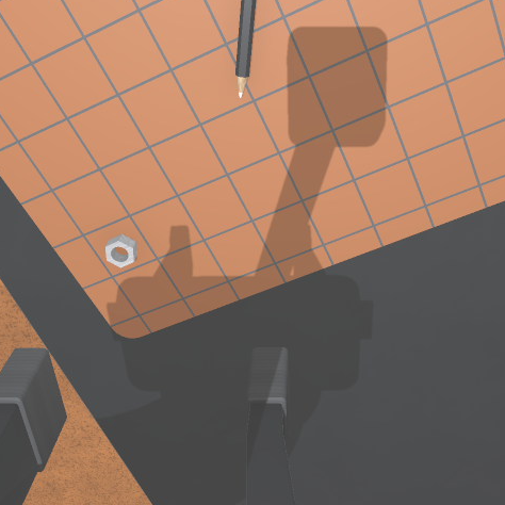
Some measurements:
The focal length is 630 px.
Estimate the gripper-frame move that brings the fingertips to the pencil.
Right: 0.3 cm / up: 3.3 cm / forward: 25.6 cm.
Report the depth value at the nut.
45.0 cm.
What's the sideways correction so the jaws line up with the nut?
Left: 9.4 cm.
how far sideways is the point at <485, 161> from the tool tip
Right: 15.9 cm.
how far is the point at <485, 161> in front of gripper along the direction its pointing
26.6 cm.
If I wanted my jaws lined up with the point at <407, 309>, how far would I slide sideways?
Right: 11.8 cm.
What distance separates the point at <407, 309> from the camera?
47.8 cm.
